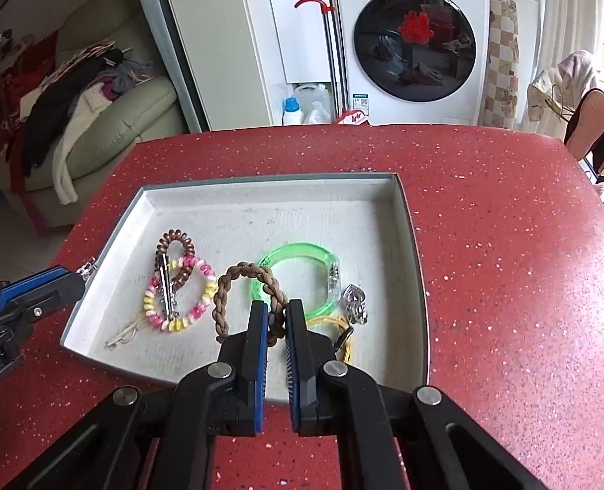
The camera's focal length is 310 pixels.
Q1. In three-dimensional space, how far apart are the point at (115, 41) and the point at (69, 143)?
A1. About 0.525 m apart.

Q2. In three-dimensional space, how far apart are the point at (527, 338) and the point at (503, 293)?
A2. About 0.047 m apart.

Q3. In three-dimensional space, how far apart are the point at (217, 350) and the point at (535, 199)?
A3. About 0.379 m apart.

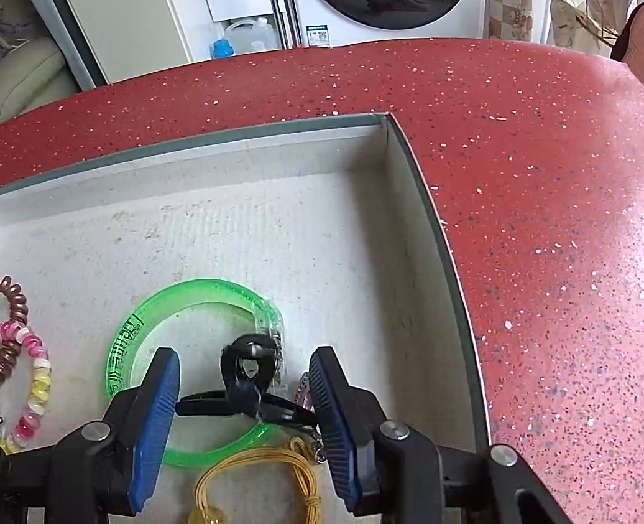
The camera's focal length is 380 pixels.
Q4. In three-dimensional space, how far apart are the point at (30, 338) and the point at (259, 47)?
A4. About 1.136 m apart.

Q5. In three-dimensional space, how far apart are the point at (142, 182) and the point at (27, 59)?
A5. About 0.889 m apart.

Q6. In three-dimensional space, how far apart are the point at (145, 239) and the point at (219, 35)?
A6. About 1.137 m apart.

